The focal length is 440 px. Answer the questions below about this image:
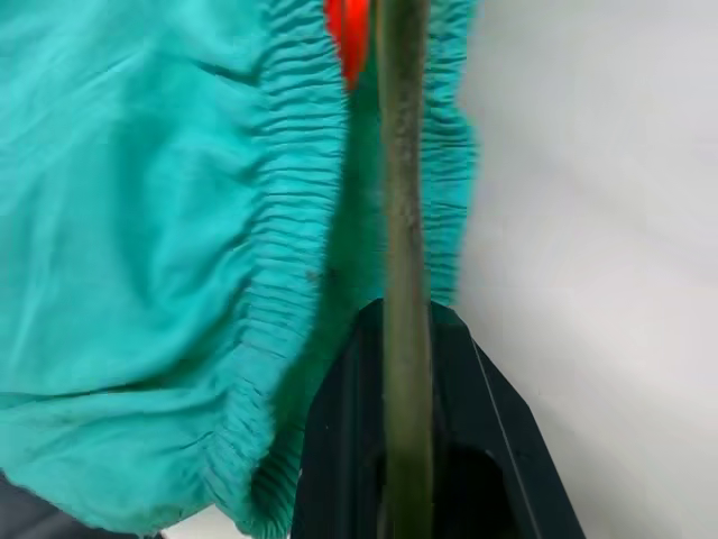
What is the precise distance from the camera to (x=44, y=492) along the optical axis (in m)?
0.10

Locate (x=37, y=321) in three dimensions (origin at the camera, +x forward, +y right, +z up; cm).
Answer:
(10.4, -7.5, -1.2)

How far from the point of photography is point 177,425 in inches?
3.55

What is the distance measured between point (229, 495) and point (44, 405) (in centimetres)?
5.4

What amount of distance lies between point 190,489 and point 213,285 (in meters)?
0.04

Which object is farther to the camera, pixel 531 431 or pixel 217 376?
pixel 217 376

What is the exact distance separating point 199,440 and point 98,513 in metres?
0.03

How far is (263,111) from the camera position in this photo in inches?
3.57

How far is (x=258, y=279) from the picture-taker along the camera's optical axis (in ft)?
0.28

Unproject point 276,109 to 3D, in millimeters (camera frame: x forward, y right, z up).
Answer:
(89, -16, 32)

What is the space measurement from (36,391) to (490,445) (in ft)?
0.34

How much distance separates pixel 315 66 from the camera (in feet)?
0.28

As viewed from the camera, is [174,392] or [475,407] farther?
[174,392]

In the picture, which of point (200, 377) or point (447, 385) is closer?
point (447, 385)

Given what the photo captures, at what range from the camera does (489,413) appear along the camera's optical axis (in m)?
0.06

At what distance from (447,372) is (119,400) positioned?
0.07m

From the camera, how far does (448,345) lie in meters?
0.07

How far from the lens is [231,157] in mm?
93

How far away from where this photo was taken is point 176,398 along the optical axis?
3.60 inches

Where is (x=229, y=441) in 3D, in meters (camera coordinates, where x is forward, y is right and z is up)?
(0.085, -0.024, -0.033)
